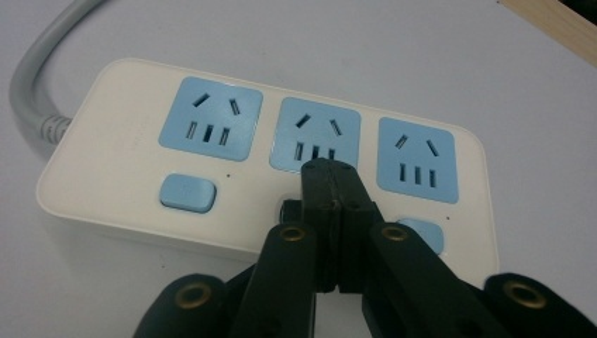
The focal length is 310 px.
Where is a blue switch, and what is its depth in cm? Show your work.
Pixel: (187, 193)
Edges: (162, 187), (214, 198)
Size in the image = √((214 − 162)² + (198 − 187)²) = 53 px
True size ≈ 1.8 cm
Distance = focal length × true size ÷ size in the image = 310 × 1.8 ÷ 53 = 10.5 cm
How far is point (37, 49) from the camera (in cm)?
15.3
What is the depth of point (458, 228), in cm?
11.5
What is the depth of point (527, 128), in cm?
18.0
